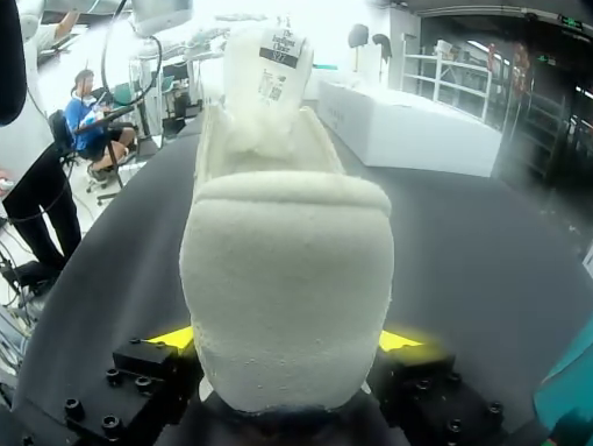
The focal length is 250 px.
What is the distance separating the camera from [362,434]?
9.0 cm

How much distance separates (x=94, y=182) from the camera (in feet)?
6.64

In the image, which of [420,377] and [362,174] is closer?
[420,377]

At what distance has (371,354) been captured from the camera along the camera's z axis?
0.07 meters

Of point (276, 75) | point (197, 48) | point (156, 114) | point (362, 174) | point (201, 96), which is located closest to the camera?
point (276, 75)

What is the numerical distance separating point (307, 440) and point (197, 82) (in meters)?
3.85

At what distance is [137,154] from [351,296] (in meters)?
2.09

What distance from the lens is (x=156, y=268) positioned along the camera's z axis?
17.8 cm

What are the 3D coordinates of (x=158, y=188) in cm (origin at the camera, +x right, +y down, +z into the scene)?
(-18.6, -5.0, 29.5)

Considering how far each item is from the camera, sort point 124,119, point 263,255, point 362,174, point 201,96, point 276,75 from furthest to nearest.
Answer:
point 201,96, point 124,119, point 362,174, point 276,75, point 263,255

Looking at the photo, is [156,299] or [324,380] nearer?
[324,380]

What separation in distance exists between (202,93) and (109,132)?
2077 mm

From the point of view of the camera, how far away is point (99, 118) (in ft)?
4.39

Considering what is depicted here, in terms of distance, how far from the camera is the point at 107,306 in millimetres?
141

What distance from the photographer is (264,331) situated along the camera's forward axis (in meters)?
0.07

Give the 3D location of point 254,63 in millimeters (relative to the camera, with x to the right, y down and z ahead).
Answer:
(-27, -106, 136)

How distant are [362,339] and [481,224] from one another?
0.897 ft

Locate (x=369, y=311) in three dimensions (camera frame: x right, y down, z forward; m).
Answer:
(0.022, 0.027, 0.069)

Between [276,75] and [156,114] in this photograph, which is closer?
[276,75]

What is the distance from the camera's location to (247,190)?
0.06m

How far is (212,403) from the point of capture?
0.325 ft

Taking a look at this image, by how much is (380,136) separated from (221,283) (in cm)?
32.8

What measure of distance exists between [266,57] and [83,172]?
12.290 ft
